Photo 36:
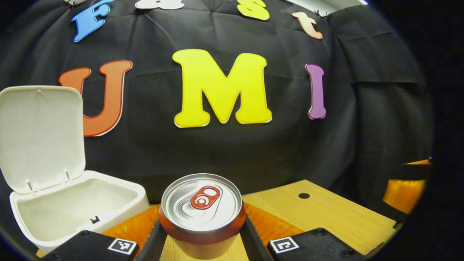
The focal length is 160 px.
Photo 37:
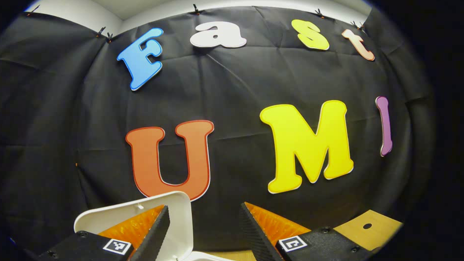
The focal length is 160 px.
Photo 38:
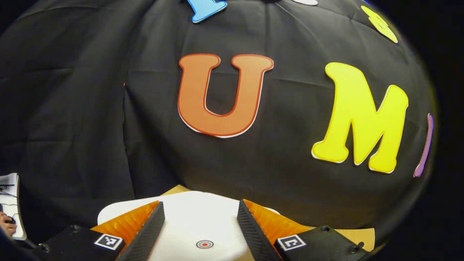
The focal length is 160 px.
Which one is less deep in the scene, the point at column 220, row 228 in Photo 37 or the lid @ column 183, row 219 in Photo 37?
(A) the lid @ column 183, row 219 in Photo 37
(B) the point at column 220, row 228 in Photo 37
A
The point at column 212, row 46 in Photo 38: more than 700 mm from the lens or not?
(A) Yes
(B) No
B
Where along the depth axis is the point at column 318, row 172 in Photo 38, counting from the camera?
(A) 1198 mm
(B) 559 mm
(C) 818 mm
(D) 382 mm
D
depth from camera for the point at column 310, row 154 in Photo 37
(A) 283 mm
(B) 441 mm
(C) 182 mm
B
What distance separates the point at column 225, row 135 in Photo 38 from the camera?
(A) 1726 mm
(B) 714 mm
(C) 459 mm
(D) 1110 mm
C
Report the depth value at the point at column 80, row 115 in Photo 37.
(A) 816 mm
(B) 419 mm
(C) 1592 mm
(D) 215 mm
B
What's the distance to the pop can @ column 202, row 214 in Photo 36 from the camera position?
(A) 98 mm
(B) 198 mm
A
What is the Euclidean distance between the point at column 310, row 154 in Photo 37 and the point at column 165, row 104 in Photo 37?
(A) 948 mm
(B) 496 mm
B
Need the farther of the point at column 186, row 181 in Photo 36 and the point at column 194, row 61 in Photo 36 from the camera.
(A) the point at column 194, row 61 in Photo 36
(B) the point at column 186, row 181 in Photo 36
A
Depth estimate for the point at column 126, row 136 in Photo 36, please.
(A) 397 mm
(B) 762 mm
A
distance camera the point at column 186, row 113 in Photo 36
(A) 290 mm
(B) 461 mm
B
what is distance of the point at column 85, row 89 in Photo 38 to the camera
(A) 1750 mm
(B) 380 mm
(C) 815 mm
B
